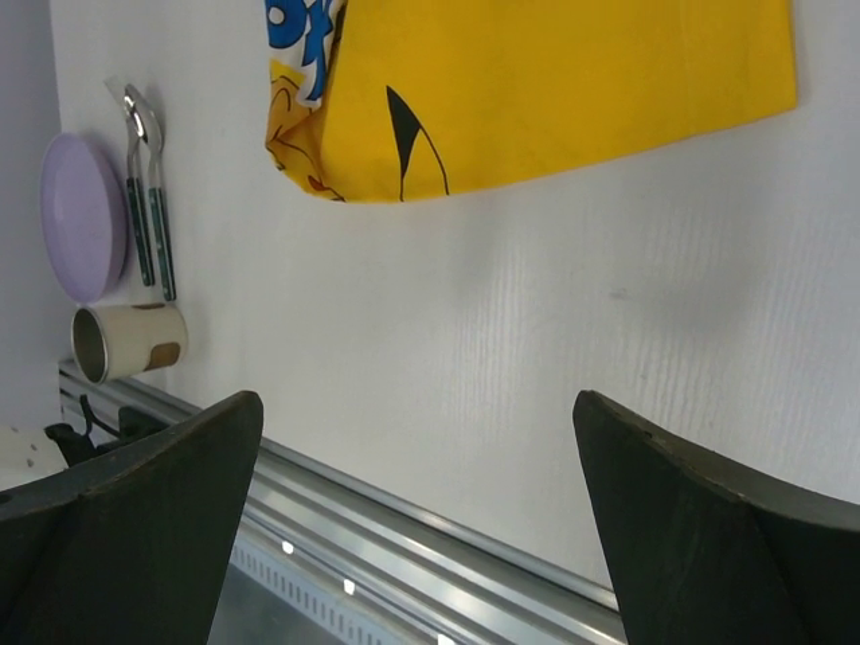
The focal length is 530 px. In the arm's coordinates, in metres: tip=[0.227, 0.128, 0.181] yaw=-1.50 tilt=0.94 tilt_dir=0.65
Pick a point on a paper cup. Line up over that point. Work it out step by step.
Paper cup: pixel (128, 340)
Spot straight below the gripper: (606, 334)
Offset right in the image ≈ -0.430 m
Offset up in the image ≈ -0.041 m
Image right, in the arm's axes = (cos(yaw), sin(yaw)) = (cos(-1.50), sin(-1.50)) = (0.071, -0.997)
Image up, in the arm's axes = (-sin(yaw), cos(yaw)) = (0.997, 0.071)
Move = offset right × image right + offset up × image up = -0.430 × (0.071, -0.997) + (-0.041) × (0.997, 0.071) = (-0.071, 0.426) m
Goal = tip + move = (0.227, 0.128) + (-0.071, 0.426) = (0.156, 0.554) m
Distance to move = √((-0.071)² + 0.426²) = 0.432 m
Already lined up (within 0.02 m)? 0.432 ≥ 0.02, so no
